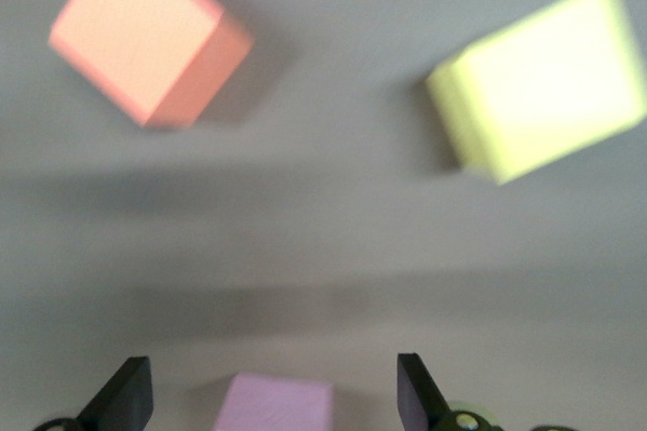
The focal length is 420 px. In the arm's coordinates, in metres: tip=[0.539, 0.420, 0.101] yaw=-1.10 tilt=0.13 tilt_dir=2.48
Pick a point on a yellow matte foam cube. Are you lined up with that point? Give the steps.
Yellow matte foam cube: pixel (552, 84)
Where the gripper would land: (303, 277)
Offset right in the image ~ 0.112 m
Offset up in the image ~ 0.107 m
Image right, in the arm's axes = (cos(yaw), sin(yaw)) = (cos(-1.10), sin(-1.10)) = (0.454, -0.891)
Image up, in the arm's axes = (-sin(yaw), cos(yaw)) = (0.891, 0.454)
Move = offset right * image right + offset up * image up = 0.112 * (0.454, -0.891) + 0.107 * (0.891, 0.454) = (0.146, -0.051) m
New position = tip + move = (0.539, 0.420) + (0.146, -0.051) = (0.685, 0.369) m
Length of the move = sqrt(0.146**2 + (-0.051)**2) = 0.155 m
Lined up (within 0.02 m)? 0.155 >= 0.02, so no
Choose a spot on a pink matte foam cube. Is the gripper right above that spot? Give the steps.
Pink matte foam cube: pixel (139, 28)
Where the gripper would land: (303, 277)
Offset right in the image ~ -0.061 m
Offset up in the image ~ 0.132 m
Image right, in the arm's axes = (cos(yaw), sin(yaw)) = (cos(-1.10), sin(-1.10)) = (0.454, -0.891)
Image up, in the arm's axes = (-sin(yaw), cos(yaw)) = (0.891, 0.454)
Move = offset right * image right + offset up * image up = -0.061 * (0.454, -0.891) + 0.132 * (0.891, 0.454) = (0.090, 0.114) m
New position = tip + move = (0.539, 0.420) + (0.090, 0.114) = (0.629, 0.534) m
Length of the move = sqrt(0.090**2 + 0.114**2) = 0.145 m
Lined up (within 0.02 m)? 0.145 >= 0.02, so no
